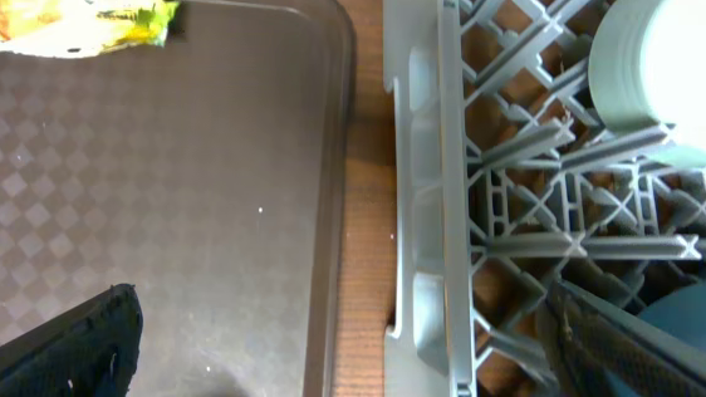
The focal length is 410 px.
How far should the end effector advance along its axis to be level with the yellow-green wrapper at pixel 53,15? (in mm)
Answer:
Something like 203 millimeters.
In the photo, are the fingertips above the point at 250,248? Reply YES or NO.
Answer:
NO.
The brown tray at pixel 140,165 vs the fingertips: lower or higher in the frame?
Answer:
In the frame, the brown tray at pixel 140,165 appears higher than the fingertips.
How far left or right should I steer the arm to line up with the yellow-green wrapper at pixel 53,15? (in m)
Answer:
Estimate: 0.181 meters left.
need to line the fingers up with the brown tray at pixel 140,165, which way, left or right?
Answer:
Easy: left.
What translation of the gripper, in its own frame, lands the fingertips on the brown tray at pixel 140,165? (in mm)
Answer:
It's 124 millimeters left, 35 millimeters down and 165 millimeters forward in the gripper's frame.
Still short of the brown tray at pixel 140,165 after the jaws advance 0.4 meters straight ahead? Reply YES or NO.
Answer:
NO
